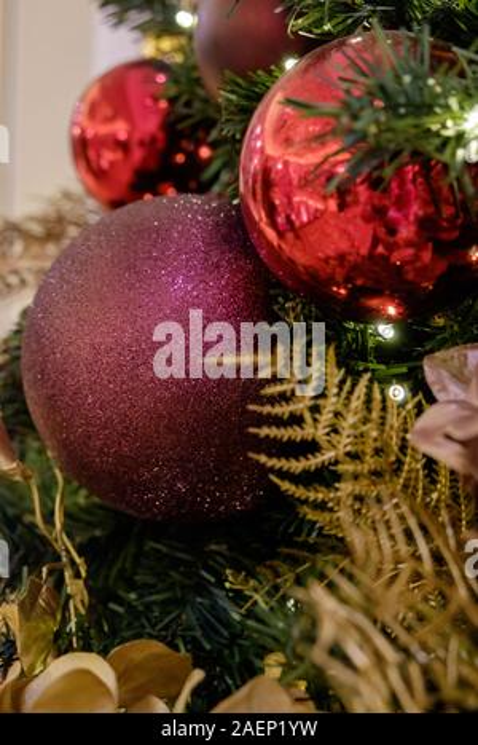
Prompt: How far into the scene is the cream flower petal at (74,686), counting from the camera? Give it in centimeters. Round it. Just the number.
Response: 59

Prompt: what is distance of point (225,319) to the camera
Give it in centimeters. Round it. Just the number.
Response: 71

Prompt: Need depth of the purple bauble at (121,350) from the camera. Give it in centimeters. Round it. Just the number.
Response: 71

